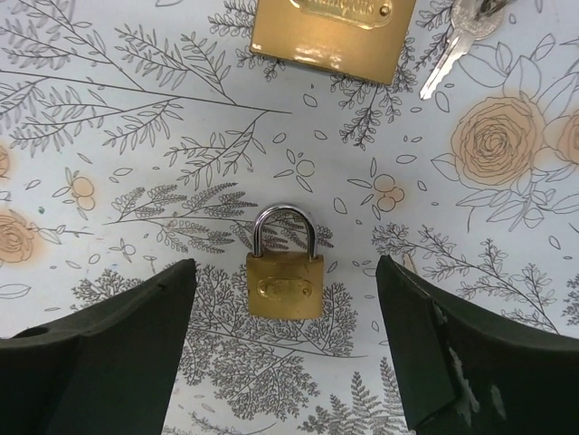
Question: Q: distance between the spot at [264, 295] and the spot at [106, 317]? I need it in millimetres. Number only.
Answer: 90

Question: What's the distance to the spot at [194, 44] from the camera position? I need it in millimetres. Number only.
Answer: 146

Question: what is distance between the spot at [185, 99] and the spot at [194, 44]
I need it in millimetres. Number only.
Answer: 22

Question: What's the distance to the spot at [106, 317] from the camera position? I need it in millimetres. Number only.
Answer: 86

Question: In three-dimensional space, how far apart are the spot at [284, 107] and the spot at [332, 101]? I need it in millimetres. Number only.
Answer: 21

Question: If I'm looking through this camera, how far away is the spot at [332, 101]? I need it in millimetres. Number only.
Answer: 152

